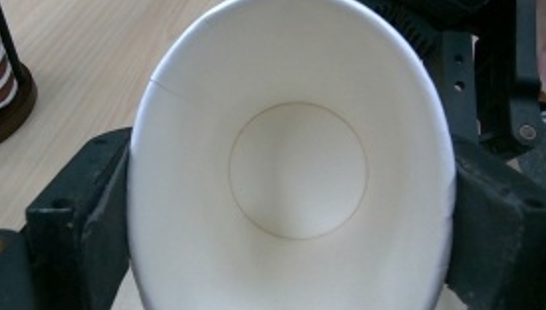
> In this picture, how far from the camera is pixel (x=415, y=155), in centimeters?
8.6 centimeters or so.
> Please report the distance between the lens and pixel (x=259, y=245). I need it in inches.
Pixel (x=259, y=245) sits about 4.1 inches away.
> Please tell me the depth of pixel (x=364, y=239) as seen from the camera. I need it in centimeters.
Somewhere near 9.8 centimeters.
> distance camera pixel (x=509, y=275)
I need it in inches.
Close to 2.7 inches.
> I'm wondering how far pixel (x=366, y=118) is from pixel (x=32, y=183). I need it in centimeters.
approx 22.6 centimeters
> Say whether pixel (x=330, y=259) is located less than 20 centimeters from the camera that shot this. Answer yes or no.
yes
